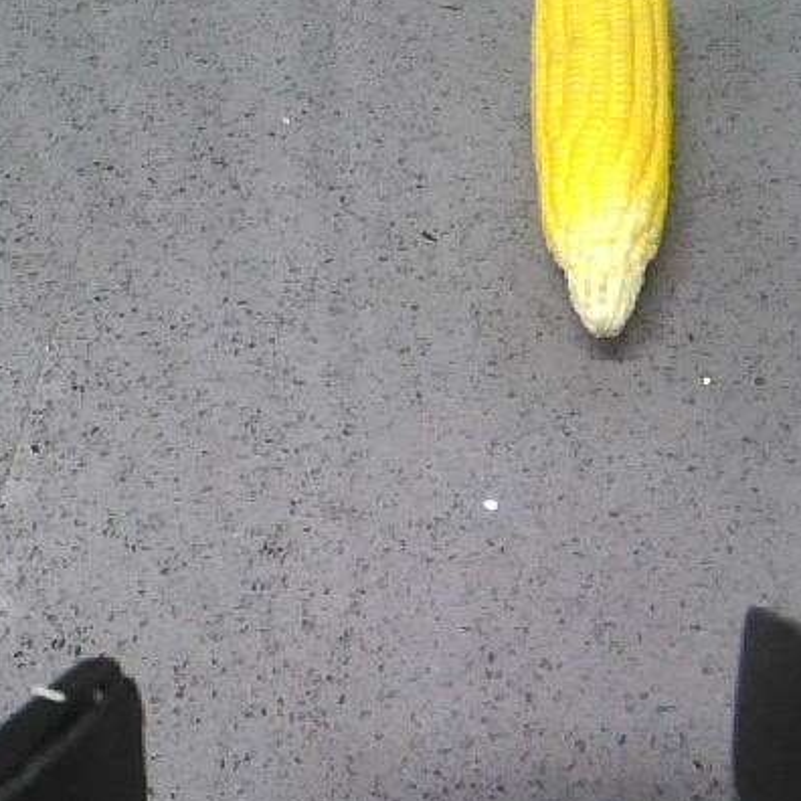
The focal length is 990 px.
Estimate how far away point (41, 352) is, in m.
0.330
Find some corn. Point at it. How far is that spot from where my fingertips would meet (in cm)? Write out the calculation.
Where the fingertips would meet: pixel (451, 723), depth ≈ 11.7 cm
Corn: pixel (601, 39), depth ≈ 35.0 cm
Forward = object depth - fingertip depth = 35.0 - 11.7 = 23.3 cm
Right of the fingertips ≈ 5.8 cm
Down from the fingertips ≈ -17.5 cm
Total distance = √(forward² + right² + down²) = √(23.3² + 5.8² + (-17.5)²) = 29.7 cm
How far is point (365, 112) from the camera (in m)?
0.395
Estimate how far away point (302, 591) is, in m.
0.290
